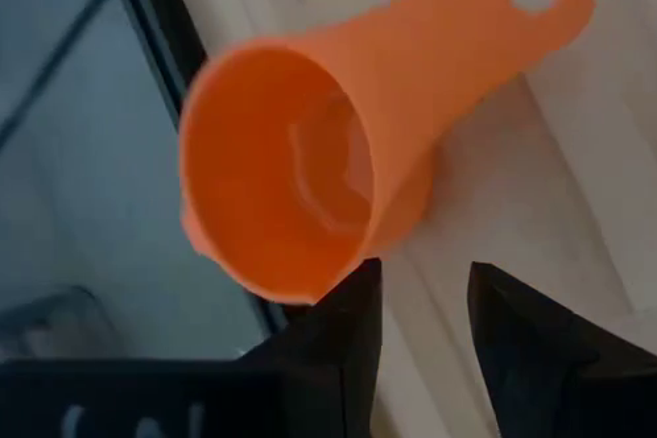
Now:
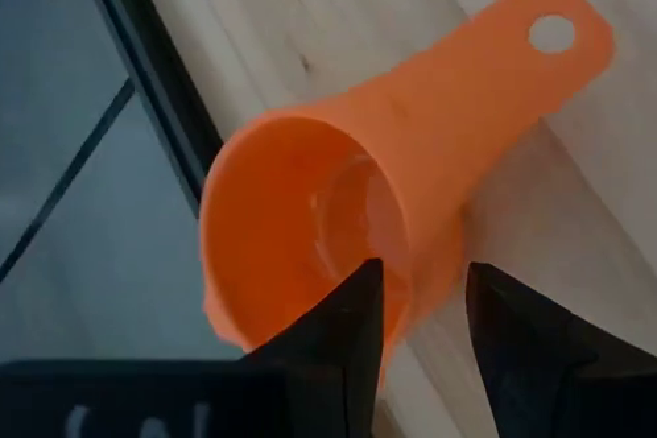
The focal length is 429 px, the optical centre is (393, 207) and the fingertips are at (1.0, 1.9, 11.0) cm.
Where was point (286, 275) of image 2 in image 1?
[264, 196]
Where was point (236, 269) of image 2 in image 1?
[215, 187]
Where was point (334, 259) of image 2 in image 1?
[312, 189]
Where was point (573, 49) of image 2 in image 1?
[552, 9]
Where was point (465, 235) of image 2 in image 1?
[434, 171]
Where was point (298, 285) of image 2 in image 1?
[277, 211]
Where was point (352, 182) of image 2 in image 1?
[333, 117]
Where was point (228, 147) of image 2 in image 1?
[210, 68]
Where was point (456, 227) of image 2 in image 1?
[426, 166]
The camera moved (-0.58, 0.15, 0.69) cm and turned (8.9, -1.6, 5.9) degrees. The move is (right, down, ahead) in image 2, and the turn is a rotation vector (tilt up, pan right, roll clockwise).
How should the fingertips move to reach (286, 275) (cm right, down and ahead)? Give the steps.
Same point in image 1: (264, 196)
Lens distortion: small
Without the rotation = (264, 196) rotated by (-8.9, 1.6, -5.9) degrees = (279, 275)
Disparity in x = 279 - 286 = -7 px, too small to triangulate
Estimated depth ≈ 15.7 cm
Right of the camera = (x - centre x) × depth / focal length = (286 - 393) × 15.7 / 429 = -3.9 cm
Down from the camera = (y - centre y) × depth / focal length = (275 - 207) × 15.7 / 429 = 2.5 cm
Offset = (right, down, depth) - fingertips = (-3.9, 2.5, 15.7) - (1.0, 1.9, 11.0) = (-4.9, 0.6, 4.7) cm
Between the fingers? no
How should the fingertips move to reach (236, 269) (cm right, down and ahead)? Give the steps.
Same point in image 1: (215, 187)
Lens distortion: small
Without the rotation = (215, 187) rotated by (-8.9, 1.6, -5.9) degrees = (230, 271)
Disparity in x = 230 - 236 = -6 px, too small to triangulate
Estimated depth ≈ 14.9 cm
Right of the camera = (x - centre x) × depth / focal length = (236 - 393) × 14.9 / 429 = -5.5 cm
Down from the camera = (y - centre y) × depth / focal length = (269 - 207) × 14.9 / 429 = 2.2 cm
Offset = (right, down, depth) - fingertips = (-5.5, 2.2, 14.9) - (1.0, 1.9, 11.0) = (-6.5, 0.3, 3.9) cm
Between the fingers? no
